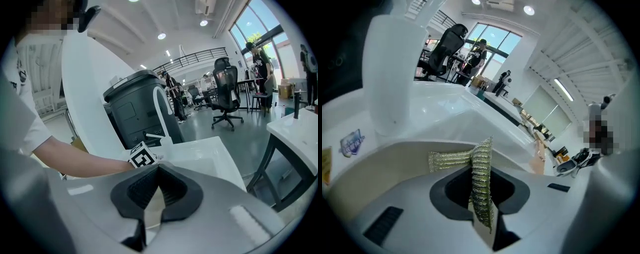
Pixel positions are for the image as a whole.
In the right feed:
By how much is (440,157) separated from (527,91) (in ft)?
15.80

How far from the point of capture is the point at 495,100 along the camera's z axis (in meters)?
0.60

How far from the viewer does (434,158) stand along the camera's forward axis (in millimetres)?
102

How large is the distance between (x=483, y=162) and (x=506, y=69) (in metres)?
4.83

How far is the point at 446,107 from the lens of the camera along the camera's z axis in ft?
0.51

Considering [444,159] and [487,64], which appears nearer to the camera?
[444,159]

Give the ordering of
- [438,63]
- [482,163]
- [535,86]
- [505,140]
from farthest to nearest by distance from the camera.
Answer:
[535,86]
[438,63]
[505,140]
[482,163]

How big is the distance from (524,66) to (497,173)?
16.421ft

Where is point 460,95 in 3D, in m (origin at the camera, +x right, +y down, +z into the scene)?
(-0.060, -0.101, 0.222)

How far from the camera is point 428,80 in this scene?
42.48 inches

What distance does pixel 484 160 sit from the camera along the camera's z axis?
0.294 ft

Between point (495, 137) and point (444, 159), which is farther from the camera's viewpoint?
point (495, 137)

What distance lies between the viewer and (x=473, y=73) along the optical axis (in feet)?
5.92

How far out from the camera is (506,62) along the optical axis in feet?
10.45

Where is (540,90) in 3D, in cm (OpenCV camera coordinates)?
(336.3, -203.8, 325.0)

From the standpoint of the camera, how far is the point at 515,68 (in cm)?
318.3
